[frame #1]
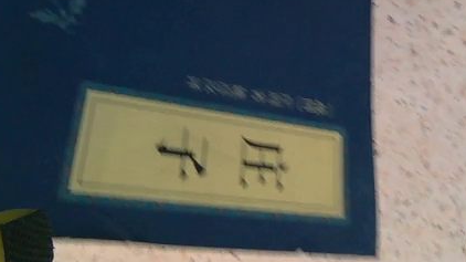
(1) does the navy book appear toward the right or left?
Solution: left
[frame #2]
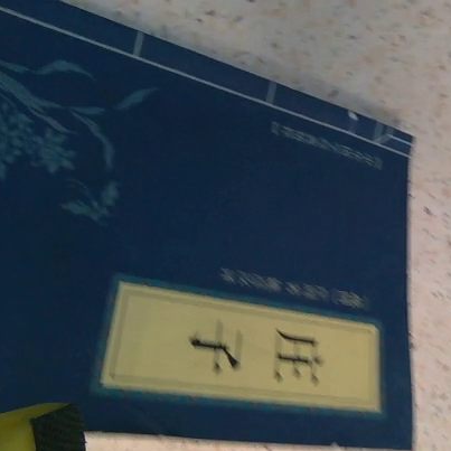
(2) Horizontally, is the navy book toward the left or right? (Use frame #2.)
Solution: left
